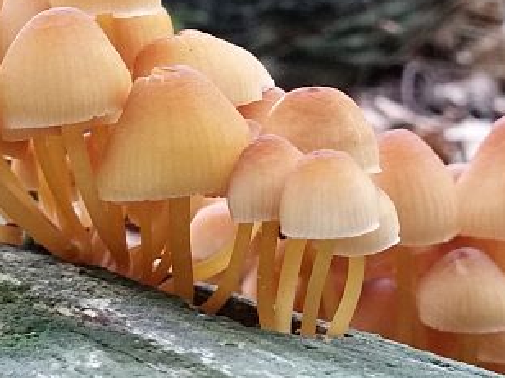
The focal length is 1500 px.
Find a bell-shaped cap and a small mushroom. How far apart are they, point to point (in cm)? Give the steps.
Bell-shaped cap: at (171, 139), depth: about 21.4 cm
Small mushroom: at (63, 108), depth: about 21.5 cm
Gap across the image: about 1.6 cm
Depth gap = 21.5 - 21.4 = 0.1 cm
Total distance = sqrt(gap across the image^2 + depth gap^2) = sqrt(1.6^2 + 0.1^2) = 1.6 cm
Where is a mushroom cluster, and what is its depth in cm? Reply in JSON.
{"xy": [228, 169], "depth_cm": 21.7}
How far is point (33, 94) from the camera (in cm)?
21.6
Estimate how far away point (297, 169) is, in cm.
21.1
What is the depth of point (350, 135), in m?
0.222
